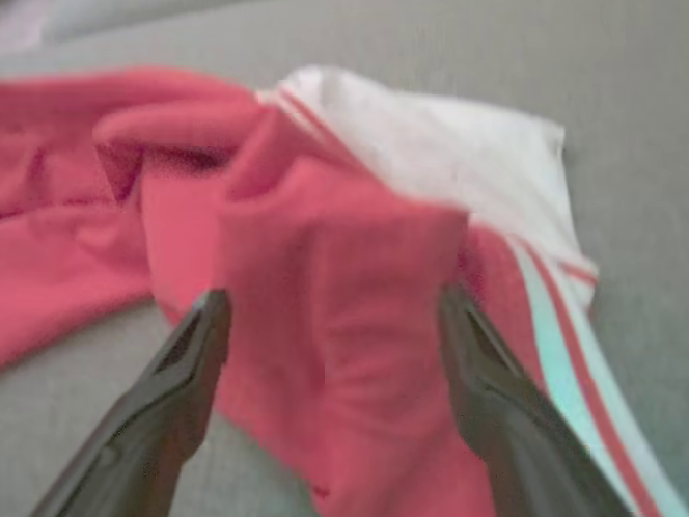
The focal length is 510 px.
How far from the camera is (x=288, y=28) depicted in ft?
1.064

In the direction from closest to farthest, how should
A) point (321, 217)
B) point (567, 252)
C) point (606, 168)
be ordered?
point (321, 217) < point (567, 252) < point (606, 168)

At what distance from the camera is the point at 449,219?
0.378 feet

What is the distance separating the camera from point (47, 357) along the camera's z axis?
0.186 meters

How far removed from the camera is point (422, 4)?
312 millimetres

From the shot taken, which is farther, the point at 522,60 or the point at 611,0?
the point at 611,0

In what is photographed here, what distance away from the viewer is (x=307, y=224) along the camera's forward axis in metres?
0.114

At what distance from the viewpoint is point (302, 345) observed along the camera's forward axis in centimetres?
12.5

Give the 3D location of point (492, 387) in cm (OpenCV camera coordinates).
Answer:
(2.4, 2.1, 8.2)

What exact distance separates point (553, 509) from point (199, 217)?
120 millimetres

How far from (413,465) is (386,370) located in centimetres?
2.3

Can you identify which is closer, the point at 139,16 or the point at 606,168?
the point at 606,168

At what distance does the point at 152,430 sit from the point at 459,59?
0.239 metres

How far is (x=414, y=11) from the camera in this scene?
1.009 feet

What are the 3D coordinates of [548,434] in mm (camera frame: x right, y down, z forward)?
(29, 25, 73)

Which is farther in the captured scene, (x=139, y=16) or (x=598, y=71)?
(x=139, y=16)

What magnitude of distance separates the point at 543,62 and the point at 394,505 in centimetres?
21.3

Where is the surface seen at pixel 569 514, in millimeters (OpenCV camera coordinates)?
(28, 32, 64)

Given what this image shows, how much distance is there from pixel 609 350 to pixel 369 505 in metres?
0.087

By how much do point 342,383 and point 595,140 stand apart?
0.151 m

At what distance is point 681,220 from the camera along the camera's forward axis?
0.176 m

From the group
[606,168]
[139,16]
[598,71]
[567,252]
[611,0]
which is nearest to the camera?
[567,252]

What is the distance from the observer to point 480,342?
92mm
